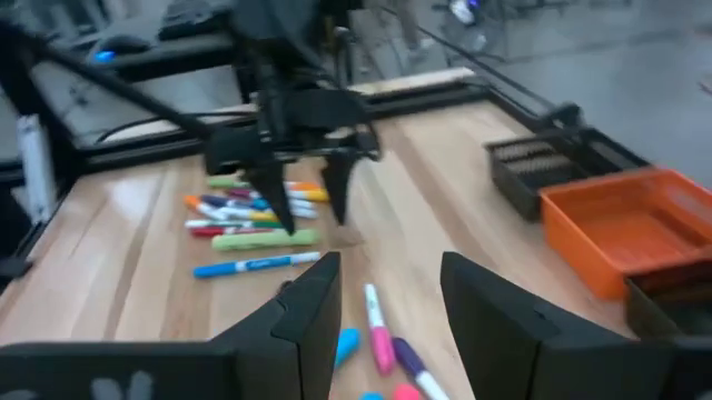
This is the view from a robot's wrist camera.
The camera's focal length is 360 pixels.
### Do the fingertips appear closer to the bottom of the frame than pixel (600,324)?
No.

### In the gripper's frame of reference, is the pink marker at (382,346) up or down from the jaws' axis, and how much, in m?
For the arm to point straight at the pink marker at (382,346), its up/down shift in the gripper's own frame is 0.164 m down.

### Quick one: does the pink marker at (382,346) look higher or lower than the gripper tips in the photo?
In the photo, the pink marker at (382,346) appears lower than the gripper tips.

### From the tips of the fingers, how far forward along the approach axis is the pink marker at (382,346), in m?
Only counting the approach direction, the pink marker at (382,346) is forward of the fingertip plane by 0.144 m.

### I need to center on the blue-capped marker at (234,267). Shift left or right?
To center on the blue-capped marker at (234,267), the arm must translate left.

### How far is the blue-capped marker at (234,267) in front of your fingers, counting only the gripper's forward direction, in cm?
The gripper's remaining advance to be level with the blue-capped marker at (234,267) is 24.2 cm.

